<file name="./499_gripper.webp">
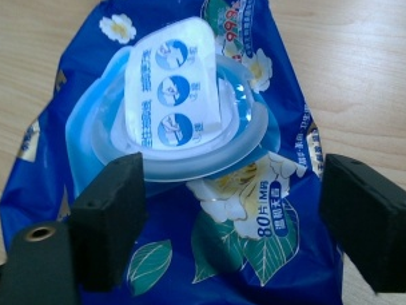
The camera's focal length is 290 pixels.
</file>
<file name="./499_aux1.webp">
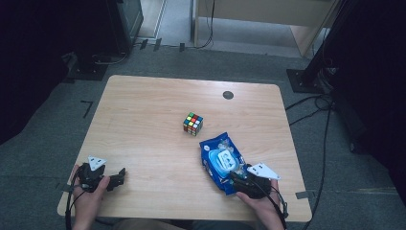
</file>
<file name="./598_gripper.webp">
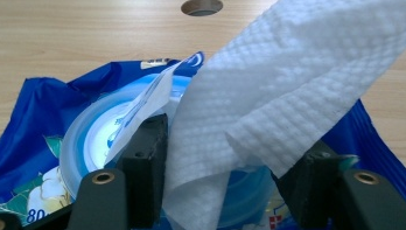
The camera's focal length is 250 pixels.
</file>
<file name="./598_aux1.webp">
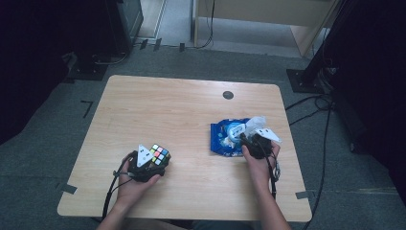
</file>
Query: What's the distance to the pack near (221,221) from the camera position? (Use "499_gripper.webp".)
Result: Roughly 0.131 m
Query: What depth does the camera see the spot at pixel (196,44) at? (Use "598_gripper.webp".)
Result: Roughly 0.248 m
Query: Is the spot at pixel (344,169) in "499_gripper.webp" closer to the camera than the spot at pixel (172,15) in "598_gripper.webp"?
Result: Yes
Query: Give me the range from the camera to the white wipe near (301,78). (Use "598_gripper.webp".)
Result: Roughly 0.071 m
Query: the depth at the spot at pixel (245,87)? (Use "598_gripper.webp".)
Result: Roughly 0.076 m
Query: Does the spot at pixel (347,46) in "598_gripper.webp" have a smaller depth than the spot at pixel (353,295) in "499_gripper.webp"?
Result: Yes
